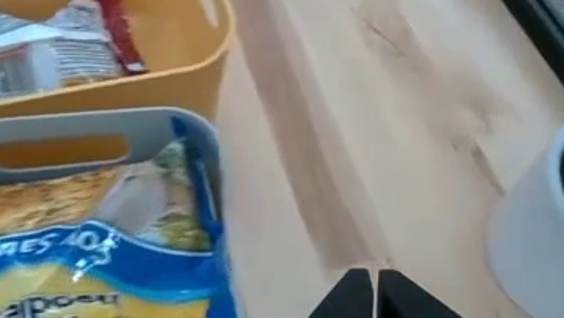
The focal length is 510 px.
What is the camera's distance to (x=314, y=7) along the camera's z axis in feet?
1.376

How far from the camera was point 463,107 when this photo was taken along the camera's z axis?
1.203 ft

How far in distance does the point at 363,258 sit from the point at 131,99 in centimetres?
15.1

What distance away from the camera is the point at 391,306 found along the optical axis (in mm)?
82

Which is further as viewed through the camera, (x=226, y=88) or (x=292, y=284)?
(x=226, y=88)

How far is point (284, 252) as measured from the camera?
28.8 centimetres

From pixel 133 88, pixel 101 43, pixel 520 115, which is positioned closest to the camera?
pixel 133 88

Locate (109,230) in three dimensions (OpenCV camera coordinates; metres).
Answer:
(-0.063, 0.027, 0.190)

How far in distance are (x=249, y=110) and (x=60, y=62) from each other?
0.117 meters

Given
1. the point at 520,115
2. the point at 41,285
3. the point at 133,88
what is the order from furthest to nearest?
the point at 520,115
the point at 133,88
the point at 41,285

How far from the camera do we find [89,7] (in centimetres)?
33.6

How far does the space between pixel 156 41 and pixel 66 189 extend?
183 millimetres

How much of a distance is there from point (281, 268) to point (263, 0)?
9.10 inches

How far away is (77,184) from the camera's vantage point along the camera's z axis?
0.697 feet

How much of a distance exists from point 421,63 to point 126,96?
0.236 metres

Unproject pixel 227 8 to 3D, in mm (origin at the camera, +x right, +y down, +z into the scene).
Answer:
(-28, -78, 276)

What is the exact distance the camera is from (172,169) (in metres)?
0.215

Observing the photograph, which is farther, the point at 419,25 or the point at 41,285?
the point at 419,25

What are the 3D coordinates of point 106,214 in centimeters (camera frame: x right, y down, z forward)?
(-6.6, 2.2, 19.6)

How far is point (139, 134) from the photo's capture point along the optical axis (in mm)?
240

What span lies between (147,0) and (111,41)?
5.9cm

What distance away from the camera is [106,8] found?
1.146 ft
